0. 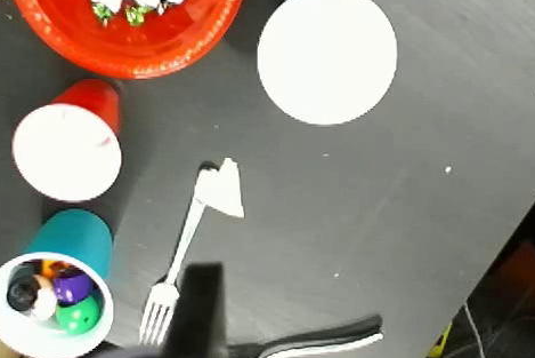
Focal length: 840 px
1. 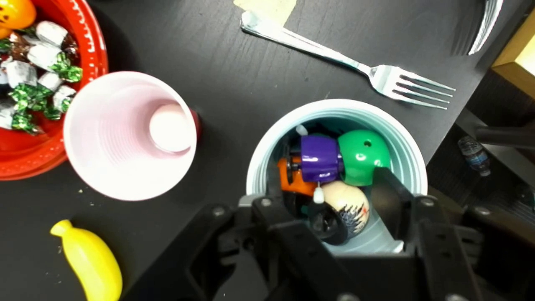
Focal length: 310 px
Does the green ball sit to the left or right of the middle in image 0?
left
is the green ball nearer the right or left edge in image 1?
right
